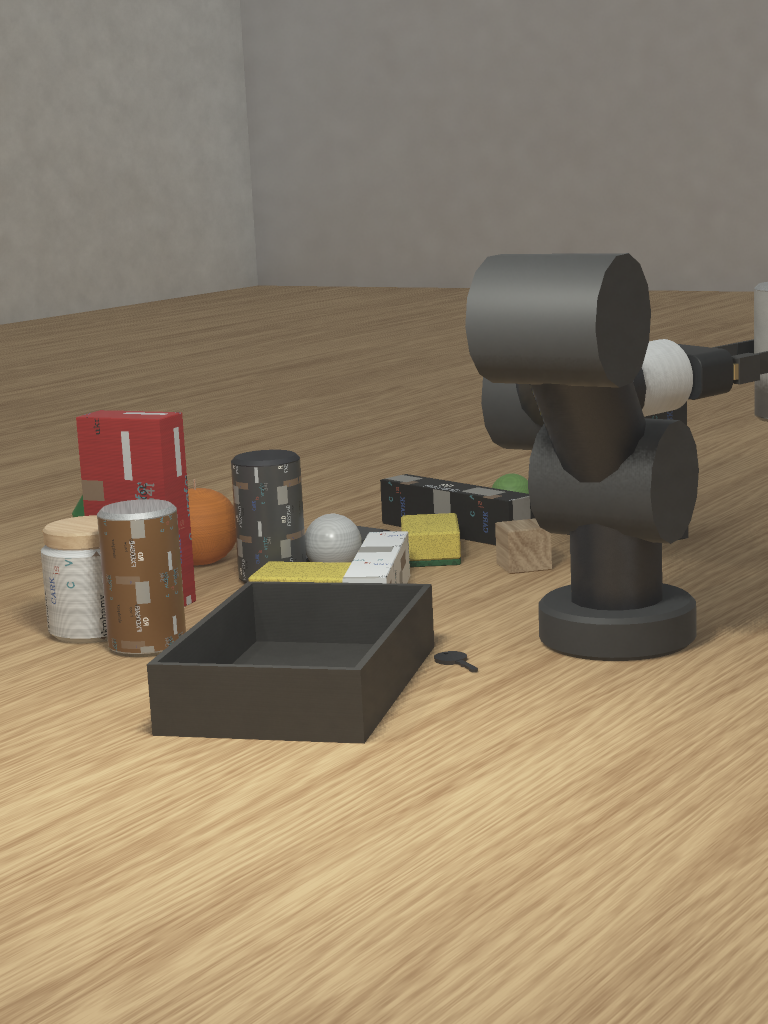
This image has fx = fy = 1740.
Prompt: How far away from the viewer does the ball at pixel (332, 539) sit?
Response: 1.67 metres

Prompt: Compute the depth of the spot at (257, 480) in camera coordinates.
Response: 1.63 metres

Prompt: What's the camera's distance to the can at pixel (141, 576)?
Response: 1.43 metres

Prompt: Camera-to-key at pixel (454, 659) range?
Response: 1.39 metres

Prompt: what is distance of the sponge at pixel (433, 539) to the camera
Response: 1.69 metres

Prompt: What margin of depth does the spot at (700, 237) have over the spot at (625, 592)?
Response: 2.88 metres

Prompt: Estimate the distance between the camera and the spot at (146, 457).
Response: 1.56 metres

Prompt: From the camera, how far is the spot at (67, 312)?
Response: 4.51 metres

